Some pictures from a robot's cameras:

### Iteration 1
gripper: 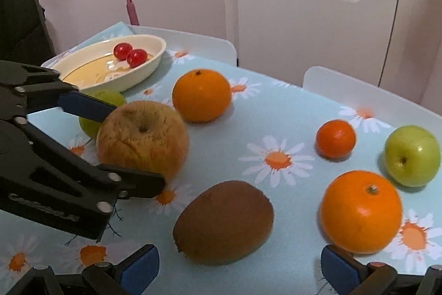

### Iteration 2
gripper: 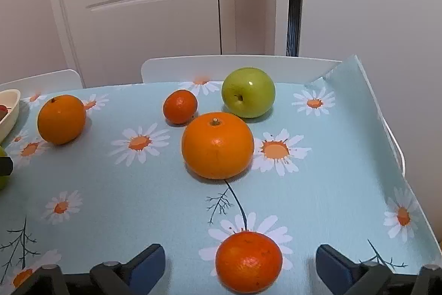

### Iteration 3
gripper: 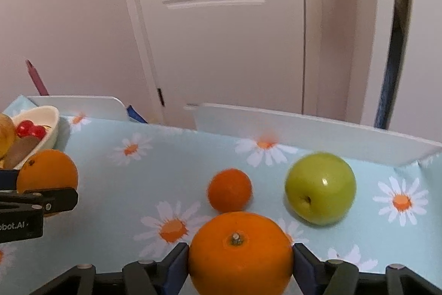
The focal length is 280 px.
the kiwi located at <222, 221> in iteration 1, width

6 centimeters wide.

